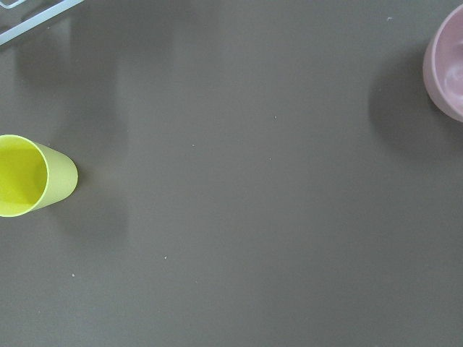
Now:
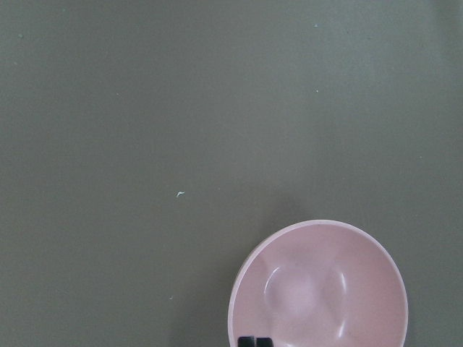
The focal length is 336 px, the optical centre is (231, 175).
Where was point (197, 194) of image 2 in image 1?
[401, 18]
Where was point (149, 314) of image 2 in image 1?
[364, 96]
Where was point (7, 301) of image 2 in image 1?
[275, 78]
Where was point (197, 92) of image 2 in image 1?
out of view
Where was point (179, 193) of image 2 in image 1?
[388, 16]
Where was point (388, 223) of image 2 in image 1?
out of view
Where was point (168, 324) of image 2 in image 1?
[377, 104]
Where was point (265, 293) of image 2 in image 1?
[447, 88]
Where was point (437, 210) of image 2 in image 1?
out of view
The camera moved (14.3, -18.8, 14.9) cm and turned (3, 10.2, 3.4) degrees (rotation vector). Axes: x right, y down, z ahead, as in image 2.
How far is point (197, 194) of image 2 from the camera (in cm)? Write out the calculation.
Same point in image 1: (401, 18)
Lens distortion: small
Corrected for the turn = (401, 18) rotated by (-3, -10.2, -3.4) degrees = (321, 41)
Disparity in y = 41 - 194 = -153 px
Pixels from centre = 41 - 175 = -134 px
Depth = (focal length · move down - pixels from centre · move ahead) / disparity = (336 · (-18.8) - (-134) · 14.9) / (-153) = (-6316.8 - (-1996.6)) / (-153) = -4320.2 / (-153) = 28.2 cm
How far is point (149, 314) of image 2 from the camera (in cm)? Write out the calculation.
Same point in image 1: (364, 96)
Lens distortion: small
Corrected for the turn = (364, 96) rotated by (-3, -10.2, -3.4) degrees = (294, 112)
Disparity in y = 112 - 314 = -202 px
Pixels from centre = 112 - 175 = -63 px
Depth = (focal length · move down - pixels from centre · move ahead) / disparity = (336 · (-18.8) - (-63) · 14.9) / (-202) = (-6316.8 - (-938.7)) / (-202) = -5378.1 / (-202) = 26.6 cm
